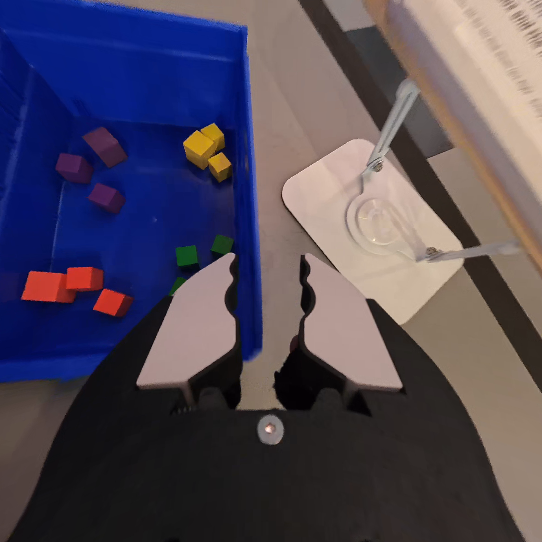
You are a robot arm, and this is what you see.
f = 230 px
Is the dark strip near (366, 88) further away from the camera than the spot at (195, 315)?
yep
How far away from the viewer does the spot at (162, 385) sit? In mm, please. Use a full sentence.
The distance between the lens and the spot at (162, 385) is 62 millimeters.
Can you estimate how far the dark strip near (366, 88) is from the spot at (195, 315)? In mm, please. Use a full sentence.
The distance separating the spot at (195, 315) and the dark strip near (366, 88) is roughly 441 millimeters.
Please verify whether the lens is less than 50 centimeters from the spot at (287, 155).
yep
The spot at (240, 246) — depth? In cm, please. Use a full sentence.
Seen from the camera, the spot at (240, 246) lies at a depth of 23.1 centimeters.
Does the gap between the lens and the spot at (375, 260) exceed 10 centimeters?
yep
